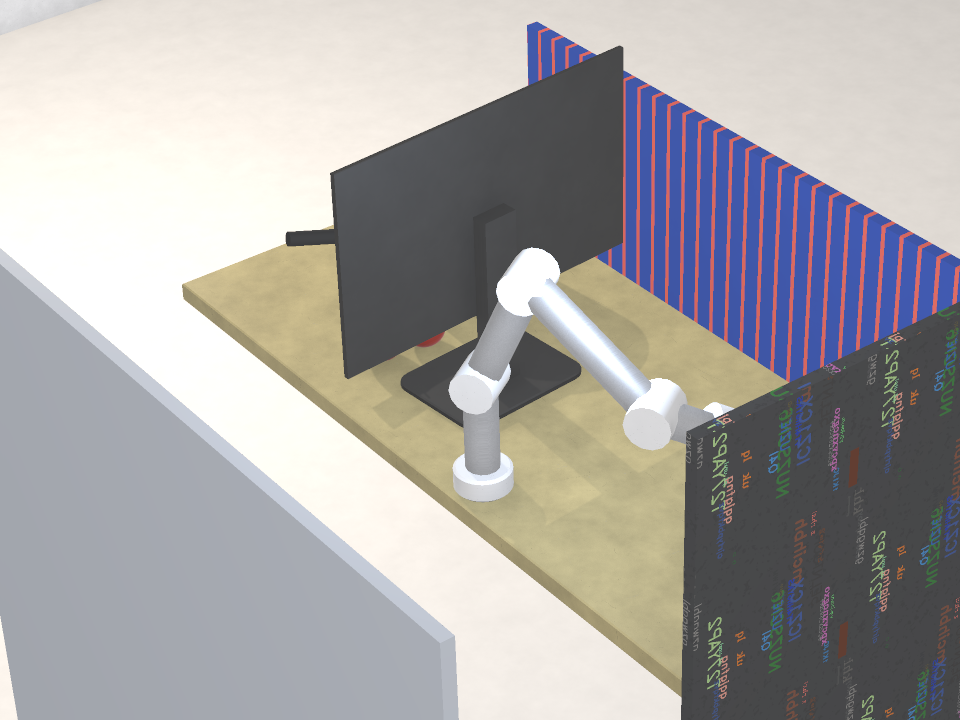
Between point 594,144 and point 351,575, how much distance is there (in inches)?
37.27

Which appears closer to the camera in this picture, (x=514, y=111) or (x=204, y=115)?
(x=514, y=111)

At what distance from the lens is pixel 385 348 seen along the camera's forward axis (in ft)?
11.531

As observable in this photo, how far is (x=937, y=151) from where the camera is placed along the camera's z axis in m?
5.806

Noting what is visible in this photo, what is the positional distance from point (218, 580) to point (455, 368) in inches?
23.79

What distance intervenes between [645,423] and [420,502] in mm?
1674

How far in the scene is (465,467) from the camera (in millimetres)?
3462

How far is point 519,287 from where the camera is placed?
10.644 ft

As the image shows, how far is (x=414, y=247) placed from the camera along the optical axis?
347.2 cm

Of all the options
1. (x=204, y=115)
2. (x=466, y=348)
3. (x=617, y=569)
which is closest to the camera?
(x=617, y=569)

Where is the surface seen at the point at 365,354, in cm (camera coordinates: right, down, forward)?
(-15.4, -0.7, 349.3)

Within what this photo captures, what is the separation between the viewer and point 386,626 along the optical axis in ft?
9.481

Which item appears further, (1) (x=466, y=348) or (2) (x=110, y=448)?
(1) (x=466, y=348)

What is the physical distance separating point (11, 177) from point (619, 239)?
243.5 centimetres

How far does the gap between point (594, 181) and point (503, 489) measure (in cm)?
49.1

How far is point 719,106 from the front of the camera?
19.720 ft

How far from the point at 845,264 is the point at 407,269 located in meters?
0.653

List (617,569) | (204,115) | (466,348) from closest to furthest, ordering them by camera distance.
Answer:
(617,569) → (466,348) → (204,115)

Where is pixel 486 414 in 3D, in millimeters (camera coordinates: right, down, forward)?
(8, 71, 3393)

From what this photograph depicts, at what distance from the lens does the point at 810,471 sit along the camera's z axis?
10.055ft

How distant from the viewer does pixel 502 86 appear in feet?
20.091

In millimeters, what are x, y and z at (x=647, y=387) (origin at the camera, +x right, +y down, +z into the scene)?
(204, 33, 3167)
